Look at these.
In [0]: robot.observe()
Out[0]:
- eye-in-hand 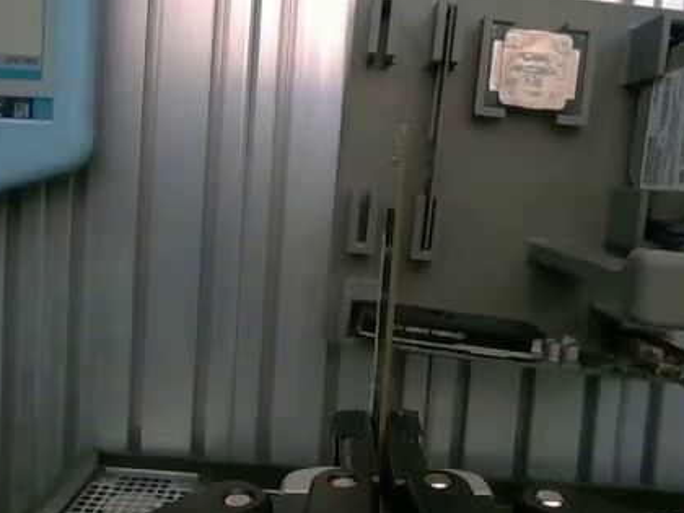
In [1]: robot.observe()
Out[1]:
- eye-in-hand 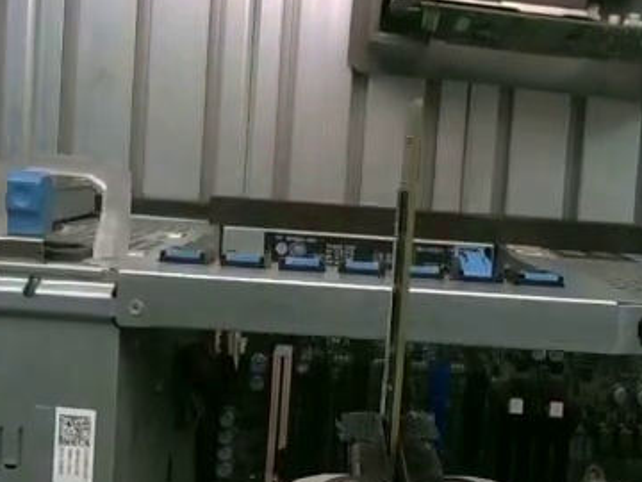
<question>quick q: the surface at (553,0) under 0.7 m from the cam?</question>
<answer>Yes.</answer>
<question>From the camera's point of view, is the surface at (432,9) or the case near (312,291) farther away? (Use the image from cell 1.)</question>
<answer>The surface at (432,9).</answer>
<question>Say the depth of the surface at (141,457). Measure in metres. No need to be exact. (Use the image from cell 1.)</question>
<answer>0.27 m.</answer>
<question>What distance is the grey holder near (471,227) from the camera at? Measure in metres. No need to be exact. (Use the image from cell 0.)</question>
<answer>0.38 m.</answer>
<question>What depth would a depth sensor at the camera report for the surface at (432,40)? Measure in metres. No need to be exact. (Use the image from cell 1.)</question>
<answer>0.35 m.</answer>
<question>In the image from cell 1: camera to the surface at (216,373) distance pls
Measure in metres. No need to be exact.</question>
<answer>0.31 m.</answer>
